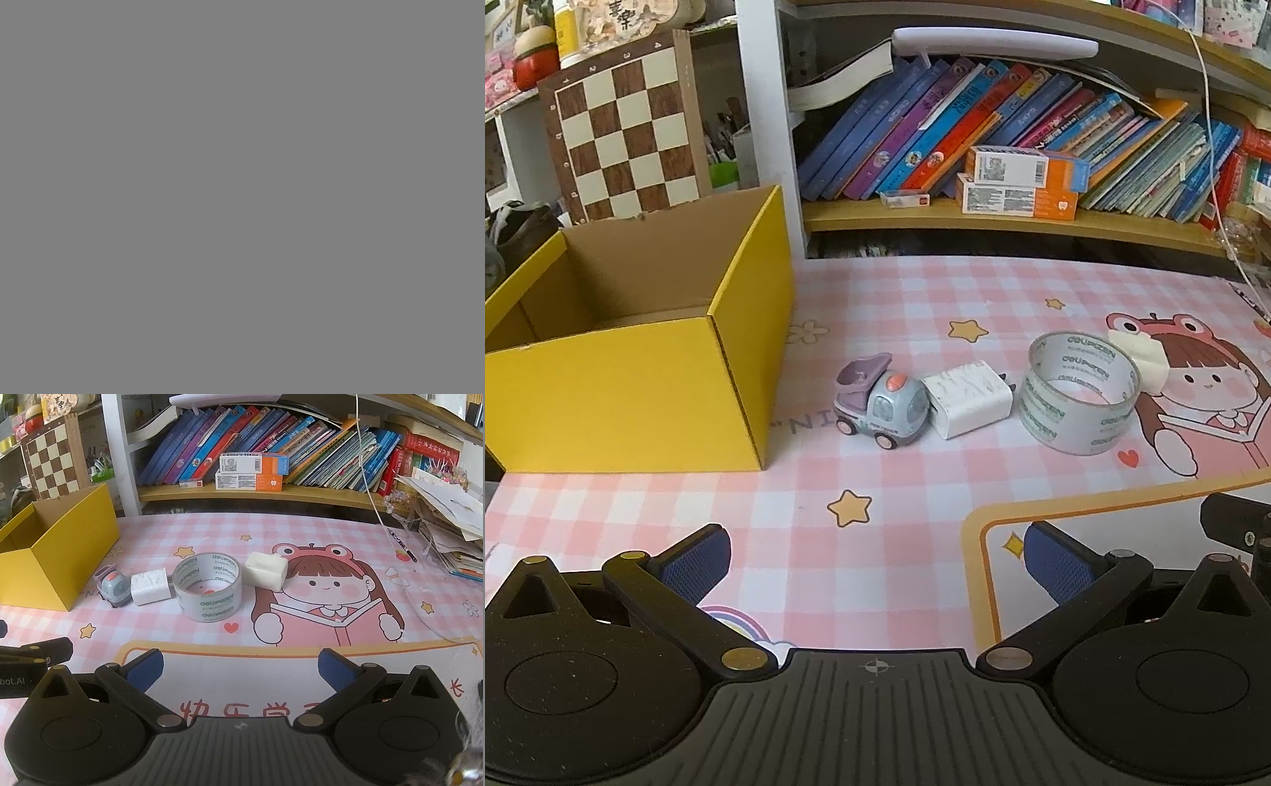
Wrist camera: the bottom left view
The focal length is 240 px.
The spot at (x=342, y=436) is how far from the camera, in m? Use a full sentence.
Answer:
Along the camera's viewing axis, the spot at (x=342, y=436) is 0.436 metres out.
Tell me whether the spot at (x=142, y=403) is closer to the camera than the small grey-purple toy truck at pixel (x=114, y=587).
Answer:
no
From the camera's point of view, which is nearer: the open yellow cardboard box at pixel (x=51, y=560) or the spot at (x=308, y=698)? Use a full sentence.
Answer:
Between the spot at (x=308, y=698) and the open yellow cardboard box at pixel (x=51, y=560), the nearer to the camera turns out to be the spot at (x=308, y=698).
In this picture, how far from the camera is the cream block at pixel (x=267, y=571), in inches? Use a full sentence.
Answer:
From where the picture was taken, the cream block at pixel (x=267, y=571) is about 12.0 inches away.
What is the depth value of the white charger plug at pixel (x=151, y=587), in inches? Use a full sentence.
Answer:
From where the picture was taken, the white charger plug at pixel (x=151, y=587) is about 11.4 inches away.
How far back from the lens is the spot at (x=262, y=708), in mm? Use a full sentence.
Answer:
The spot at (x=262, y=708) has a depth from the camera of 204 millimetres.
